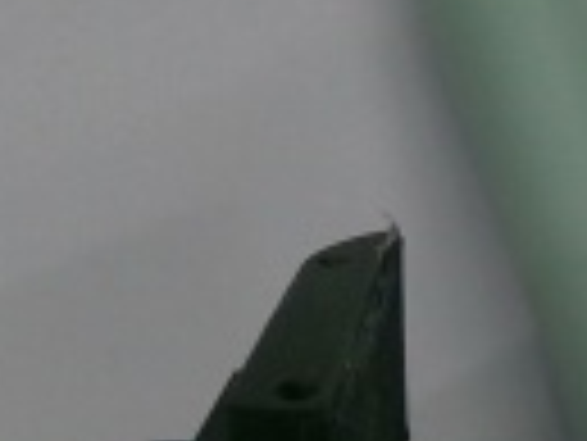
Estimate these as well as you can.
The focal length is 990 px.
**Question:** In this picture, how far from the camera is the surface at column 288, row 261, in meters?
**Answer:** Roughly 0.150 m from the viewpoint.

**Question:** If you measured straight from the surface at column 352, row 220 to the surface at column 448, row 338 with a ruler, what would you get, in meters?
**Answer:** About 0.023 m.

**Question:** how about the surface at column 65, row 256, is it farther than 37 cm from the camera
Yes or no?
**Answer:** no

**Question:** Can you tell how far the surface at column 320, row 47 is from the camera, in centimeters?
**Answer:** The surface at column 320, row 47 sits about 16.1 cm away.

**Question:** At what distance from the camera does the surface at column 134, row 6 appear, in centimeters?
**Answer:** Its depth is about 17.1 cm.

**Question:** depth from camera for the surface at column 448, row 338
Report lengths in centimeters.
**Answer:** About 14.1 cm.

